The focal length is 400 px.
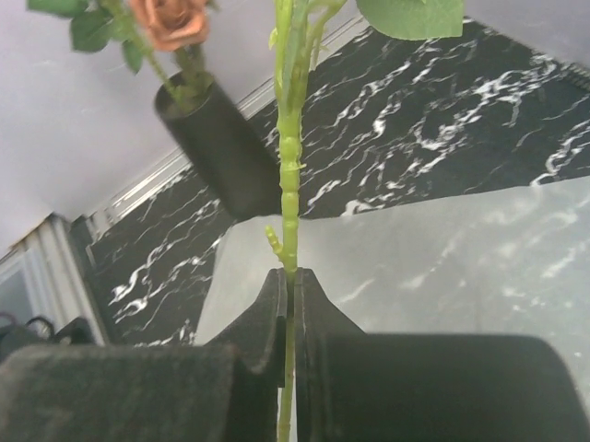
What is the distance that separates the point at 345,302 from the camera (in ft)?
1.558

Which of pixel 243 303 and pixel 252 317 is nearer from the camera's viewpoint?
pixel 252 317

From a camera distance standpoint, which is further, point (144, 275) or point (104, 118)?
point (104, 118)

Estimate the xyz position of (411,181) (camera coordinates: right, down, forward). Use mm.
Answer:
(153, -51, 523)

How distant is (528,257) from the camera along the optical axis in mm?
434

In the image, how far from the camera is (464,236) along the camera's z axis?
46.8 centimetres

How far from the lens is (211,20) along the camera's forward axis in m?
0.636

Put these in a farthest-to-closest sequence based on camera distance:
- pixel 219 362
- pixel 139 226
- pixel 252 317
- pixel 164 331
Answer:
pixel 139 226 > pixel 164 331 > pixel 252 317 > pixel 219 362

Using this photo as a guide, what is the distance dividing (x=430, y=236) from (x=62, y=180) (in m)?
0.594

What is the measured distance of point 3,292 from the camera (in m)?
0.665

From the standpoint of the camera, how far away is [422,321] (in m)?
0.439

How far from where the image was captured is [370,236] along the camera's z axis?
19.88 inches

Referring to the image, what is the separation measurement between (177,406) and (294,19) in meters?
0.095

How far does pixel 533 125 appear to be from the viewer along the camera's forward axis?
1.660 feet

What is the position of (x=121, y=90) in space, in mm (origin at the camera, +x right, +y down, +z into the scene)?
(-273, -205, 629)

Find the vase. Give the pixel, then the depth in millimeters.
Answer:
(226, 157), 449 millimeters

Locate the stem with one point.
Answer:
(287, 184)

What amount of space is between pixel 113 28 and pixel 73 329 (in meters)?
0.426

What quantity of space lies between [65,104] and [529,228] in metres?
0.651
